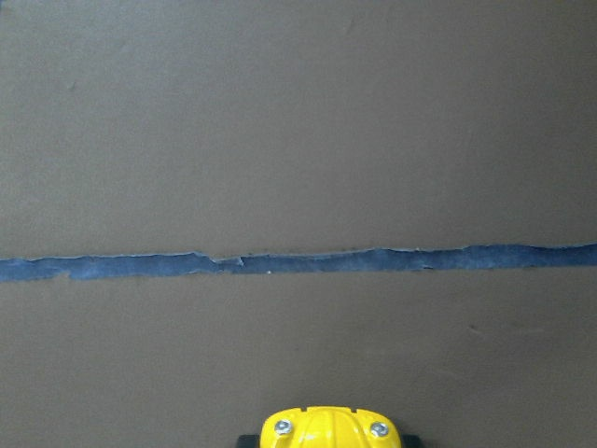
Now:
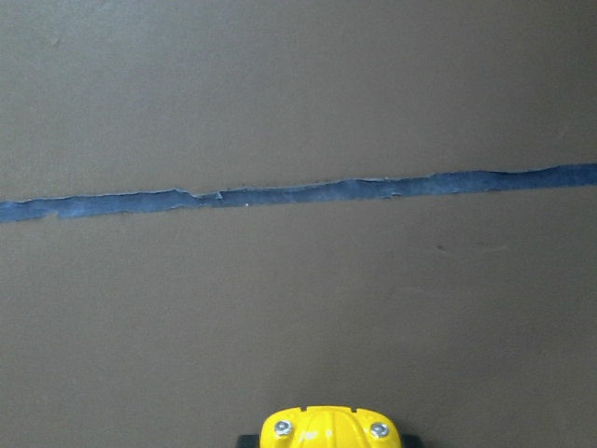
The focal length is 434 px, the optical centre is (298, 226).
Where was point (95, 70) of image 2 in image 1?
[112, 118]
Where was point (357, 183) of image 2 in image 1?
[387, 253]
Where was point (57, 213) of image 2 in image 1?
[69, 273]
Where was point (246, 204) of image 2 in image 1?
[268, 272]
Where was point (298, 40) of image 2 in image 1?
[328, 94]
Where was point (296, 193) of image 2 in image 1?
[321, 262]
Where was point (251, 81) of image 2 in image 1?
[277, 137]
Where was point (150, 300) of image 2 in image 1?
[164, 373]
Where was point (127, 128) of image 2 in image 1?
[144, 183]
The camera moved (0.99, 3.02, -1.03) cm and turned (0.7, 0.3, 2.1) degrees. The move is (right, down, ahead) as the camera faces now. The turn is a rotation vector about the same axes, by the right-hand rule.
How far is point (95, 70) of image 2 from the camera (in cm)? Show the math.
Match in image 1: (112, 118)
Lens distortion: small
With the camera's turn undone = (112, 118) rotated by (-0.7, -0.3, -2.1) degrees = (106, 130)
Shift in y = 130 - 70 = 60 px
Pixels from centre = 130 - 226 = -96 px
Depth = (focal length · move down - pixels from centre · move ahead) / shift = (434 · 3.02 - (-96) · (-1.03)) / 60 = (1310.68 - 98.88) / 60 = 1211.8 / 60 = 20.2 cm
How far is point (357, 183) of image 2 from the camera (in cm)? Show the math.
Match in image 1: (387, 253)
Lens distortion: small
With the camera's turn undone = (387, 253) rotated by (-0.7, -0.3, -2.1) degrees = (386, 255)
Shift in y = 255 - 183 = 72 px
Pixels from centre = 255 - 226 = 29 px
Depth = (focal length · move down - pixels from centre · move ahead) / shift = (434 · 3.02 - 29 · (-1.03)) / 72 = (1310.68 - (-29.87)) / 72 = 1340.55 / 72 = 18.6 cm
